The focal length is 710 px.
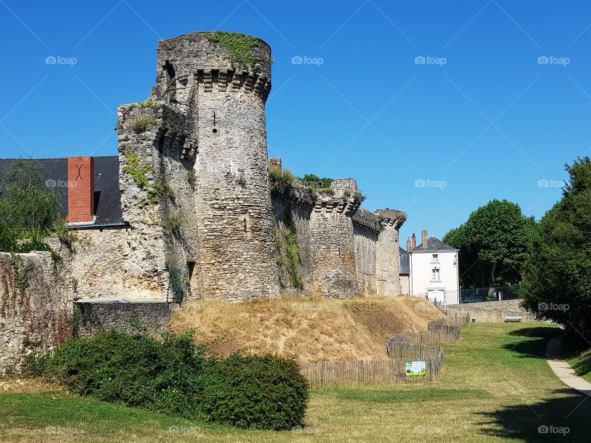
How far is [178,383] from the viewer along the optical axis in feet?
62.8

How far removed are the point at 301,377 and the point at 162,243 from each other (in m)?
10.4

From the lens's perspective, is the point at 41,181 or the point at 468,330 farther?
the point at 468,330

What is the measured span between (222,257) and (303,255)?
14084mm

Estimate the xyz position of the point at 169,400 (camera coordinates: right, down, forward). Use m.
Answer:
(-3.32, 4.73, 18.59)

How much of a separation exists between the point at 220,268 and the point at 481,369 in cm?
1325

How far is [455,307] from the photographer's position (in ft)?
246

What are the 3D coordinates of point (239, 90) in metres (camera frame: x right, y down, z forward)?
(-2.58, -5.99, 32.34)

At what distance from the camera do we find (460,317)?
64500mm

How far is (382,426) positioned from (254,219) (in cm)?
1426

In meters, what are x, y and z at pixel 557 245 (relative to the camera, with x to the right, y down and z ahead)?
(13.96, 1.30, 37.62)

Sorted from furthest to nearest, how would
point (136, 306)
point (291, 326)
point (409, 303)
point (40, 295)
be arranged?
point (409, 303) → point (291, 326) → point (136, 306) → point (40, 295)

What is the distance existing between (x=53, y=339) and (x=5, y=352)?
6.77ft

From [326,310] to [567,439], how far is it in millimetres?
17269

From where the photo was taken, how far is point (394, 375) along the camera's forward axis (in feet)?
93.6

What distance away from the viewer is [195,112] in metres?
31.7

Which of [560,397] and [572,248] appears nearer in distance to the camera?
[560,397]

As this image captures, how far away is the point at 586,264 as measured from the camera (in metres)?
33.7

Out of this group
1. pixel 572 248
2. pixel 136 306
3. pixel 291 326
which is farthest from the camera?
pixel 572 248

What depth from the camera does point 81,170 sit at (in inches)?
1228

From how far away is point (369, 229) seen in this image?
6078 centimetres

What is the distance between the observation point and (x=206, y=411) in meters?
18.3

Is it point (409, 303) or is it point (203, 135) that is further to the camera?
point (409, 303)
